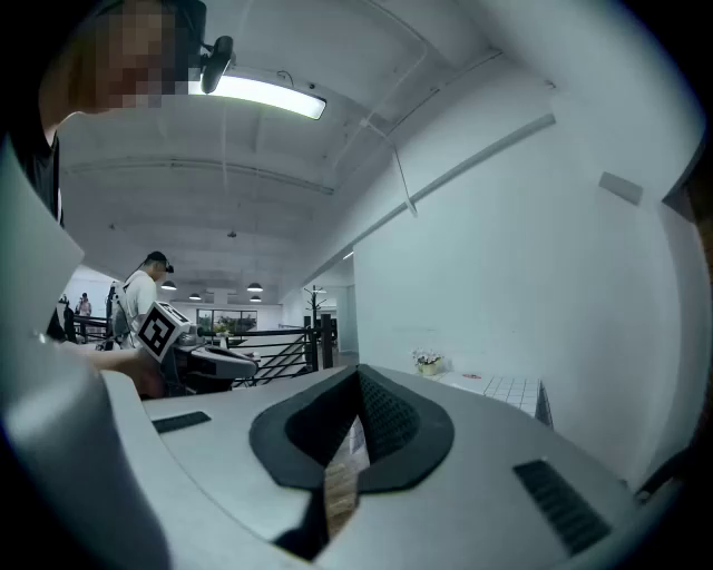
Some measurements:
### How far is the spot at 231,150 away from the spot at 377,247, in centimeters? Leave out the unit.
241.2

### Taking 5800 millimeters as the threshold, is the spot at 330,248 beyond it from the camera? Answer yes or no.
no

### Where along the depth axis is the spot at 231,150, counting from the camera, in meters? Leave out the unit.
1.561

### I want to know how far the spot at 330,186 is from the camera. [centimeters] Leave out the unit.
263.6

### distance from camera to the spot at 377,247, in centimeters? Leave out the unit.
176.9

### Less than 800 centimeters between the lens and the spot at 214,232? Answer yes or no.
yes

